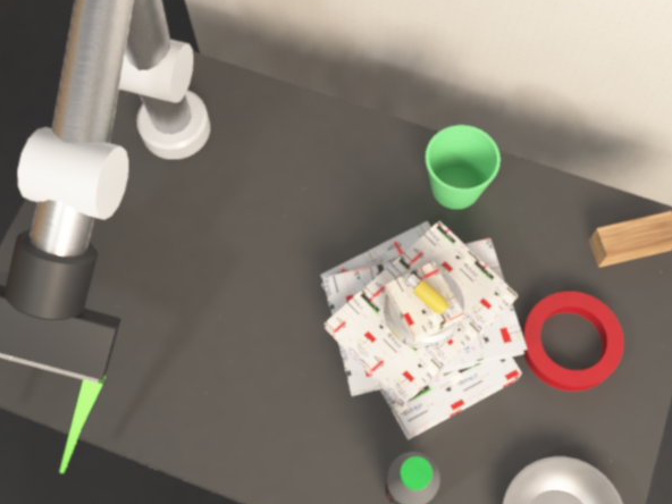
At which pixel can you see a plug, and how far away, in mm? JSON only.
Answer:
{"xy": [428, 294], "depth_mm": 900}

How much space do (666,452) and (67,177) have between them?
153.8 cm

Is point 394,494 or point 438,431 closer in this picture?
point 394,494

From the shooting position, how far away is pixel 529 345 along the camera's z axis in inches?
39.46

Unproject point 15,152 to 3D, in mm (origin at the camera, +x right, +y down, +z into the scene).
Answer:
(-783, -243, 2175)

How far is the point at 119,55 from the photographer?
2.641 ft

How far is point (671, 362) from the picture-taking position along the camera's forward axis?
40.01 inches

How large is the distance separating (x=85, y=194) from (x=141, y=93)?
0.897ft

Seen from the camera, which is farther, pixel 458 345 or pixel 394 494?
pixel 458 345

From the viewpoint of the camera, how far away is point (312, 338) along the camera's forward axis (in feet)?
3.397

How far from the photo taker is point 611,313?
1014 millimetres

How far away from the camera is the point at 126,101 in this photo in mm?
1157

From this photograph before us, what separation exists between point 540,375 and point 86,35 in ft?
1.965

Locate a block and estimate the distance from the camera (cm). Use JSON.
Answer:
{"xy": [635, 238], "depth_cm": 103.1}

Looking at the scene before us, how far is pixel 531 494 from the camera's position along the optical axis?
95.9 centimetres

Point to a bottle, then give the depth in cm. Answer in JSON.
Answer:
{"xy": [411, 483], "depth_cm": 83.8}

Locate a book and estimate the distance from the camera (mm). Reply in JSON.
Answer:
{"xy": [399, 358], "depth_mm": 954}

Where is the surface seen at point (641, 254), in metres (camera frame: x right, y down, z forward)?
(0.365, 0.003, 1.055)

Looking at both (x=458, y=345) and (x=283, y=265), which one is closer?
(x=458, y=345)

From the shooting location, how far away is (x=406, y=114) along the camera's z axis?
4.799 feet

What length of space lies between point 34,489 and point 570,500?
4.275 feet
